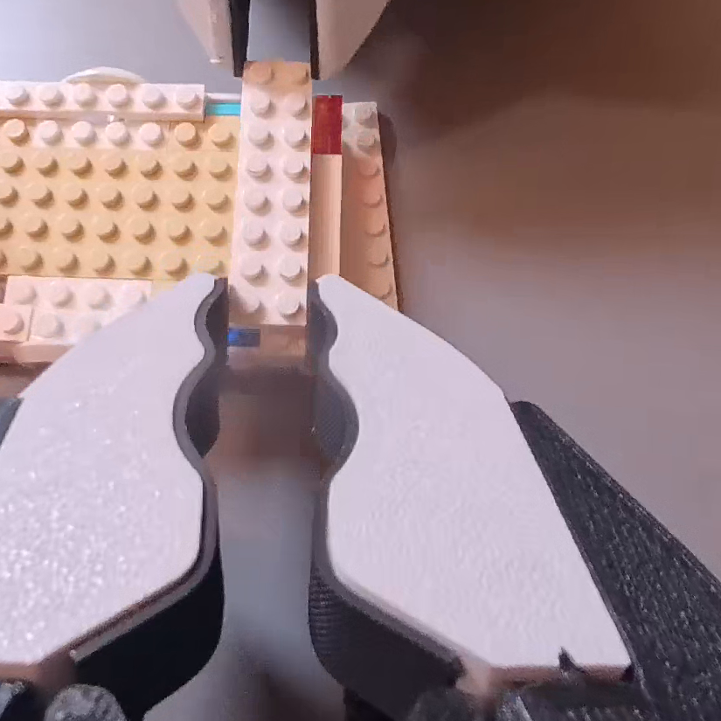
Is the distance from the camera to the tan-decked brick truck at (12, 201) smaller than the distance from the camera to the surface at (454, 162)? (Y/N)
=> Y
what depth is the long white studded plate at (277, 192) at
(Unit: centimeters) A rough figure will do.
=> 15 centimeters
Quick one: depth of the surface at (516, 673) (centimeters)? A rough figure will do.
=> 7 centimeters
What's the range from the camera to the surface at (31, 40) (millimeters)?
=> 183 millimeters
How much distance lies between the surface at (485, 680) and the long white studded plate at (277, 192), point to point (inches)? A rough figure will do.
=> 4 inches
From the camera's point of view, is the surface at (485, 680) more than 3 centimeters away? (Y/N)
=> Y
